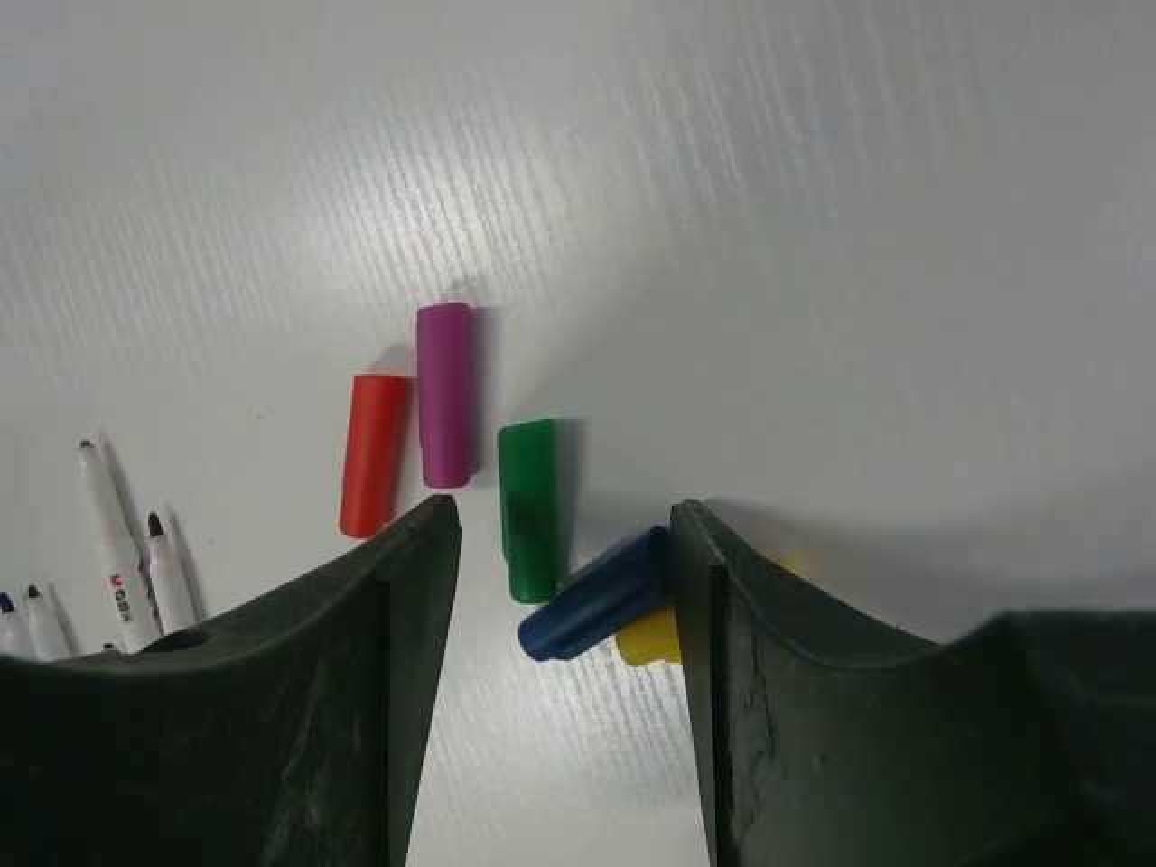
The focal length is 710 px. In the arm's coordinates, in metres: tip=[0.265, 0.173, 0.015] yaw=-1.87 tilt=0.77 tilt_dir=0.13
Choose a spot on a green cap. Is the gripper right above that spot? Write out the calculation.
Green cap: pixel (528, 508)
Where the gripper would land: (593, 497)
Error right in the picture ≈ -0.012 m
Error up in the picture ≈ -0.003 m
Picture right, in the arm's axes = (cos(yaw), sin(yaw)) = (cos(-1.87), sin(-1.87)) = (-0.295, -0.956)
Picture up, in the arm's axes = (-sin(yaw), cos(yaw)) = (0.956, -0.295)
Move = error right · picture right + error up · picture up = -0.012 · (-0.295, -0.956) + (-0.003) · (0.956, -0.295) = (0.001, 0.012) m
Goal = tip + move = (0.265, 0.173) + (0.001, 0.012) = (0.266, 0.185) m
Distance to move = √(0.001² + 0.012²) = 0.012 m
Lined up (within 0.02 m)? 0.012 < 0.02, so yes
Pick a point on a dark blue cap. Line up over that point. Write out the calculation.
Dark blue cap: pixel (596, 593)
Where the gripper would land: (593, 497)
Error right in the picture ≈ 0.005 m
Error up in the picture ≈ -0.018 m
Picture right, in the arm's axes = (cos(yaw), sin(yaw)) = (cos(-1.87), sin(-1.87)) = (-0.295, -0.956)
Picture up, in the arm's axes = (-sin(yaw), cos(yaw)) = (0.956, -0.295)
Move = error right · picture right + error up · picture up = 0.005 · (-0.295, -0.956) + (-0.018) · (0.956, -0.295) = (-0.019, 0.001) m
Goal = tip + move = (0.265, 0.173) + (-0.019, 0.001) = (0.246, 0.174) m
Distance to move = √((-0.019)² + 0.001²) = 0.019 m
Already lined up (within 0.02 m)? 0.019 < 0.02, so yes
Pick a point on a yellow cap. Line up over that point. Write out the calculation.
Yellow cap: pixel (649, 636)
Where the gripper would land: (593, 497)
Error right in the picture ≈ 0.016 m
Error up in the picture ≈ -0.028 m
Picture right, in the arm's axes = (cos(yaw), sin(yaw)) = (cos(-1.87), sin(-1.87)) = (-0.295, -0.956)
Picture up, in the arm's axes = (-sin(yaw), cos(yaw)) = (0.956, -0.295)
Move = error right · picture right + error up · picture up = 0.016 · (-0.295, -0.956) + (-0.028) · (0.956, -0.295) = (-0.031, -0.007) m
Goal = tip + move = (0.265, 0.173) + (-0.031, -0.007) = (0.234, 0.166) m
Distance to move = √((-0.031)² + (-0.007)²) = 0.032 m
Already lined up (within 0.02 m)? 0.032 ≥ 0.02, so no
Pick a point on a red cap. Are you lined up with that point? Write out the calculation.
Red cap: pixel (374, 457)
Where the gripper would land: (593, 497)
Error right in the picture ≈ -0.053 m
Error up in the picture ≈ 0.006 m
Picture right, in the arm's axes = (cos(yaw), sin(yaw)) = (cos(-1.87), sin(-1.87)) = (-0.295, -0.956)
Picture up, in the arm's axes = (-sin(yaw), cos(yaw)) = (0.956, -0.295)
Move = error right · picture right + error up · picture up = -0.053 · (-0.295, -0.956) + 0.006 · (0.956, -0.295) = (0.021, 0.049) m
Goal = tip + move = (0.265, 0.173) + (0.021, 0.049) = (0.286, 0.222) m
Distance to move = √(0.021² + 0.049²) = 0.053 m
Lined up (within 0.02 m)? 0.053 ≥ 0.02, so no
